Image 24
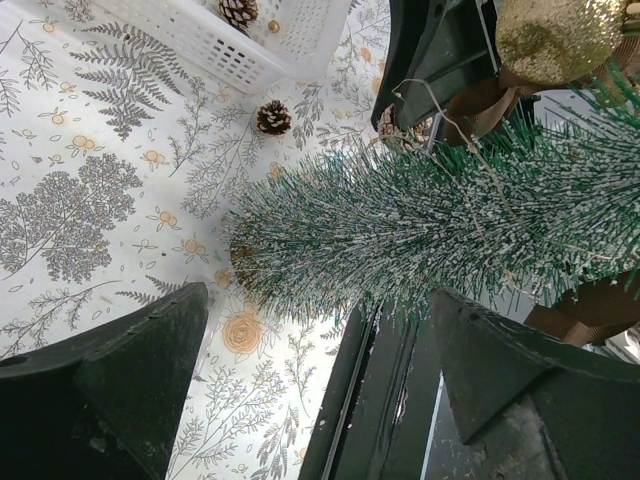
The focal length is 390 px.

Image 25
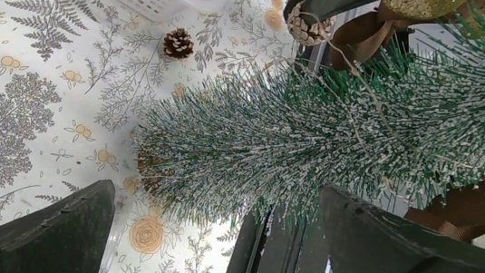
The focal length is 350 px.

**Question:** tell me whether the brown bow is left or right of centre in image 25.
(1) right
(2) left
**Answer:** (1)

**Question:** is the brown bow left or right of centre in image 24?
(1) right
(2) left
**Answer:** (1)

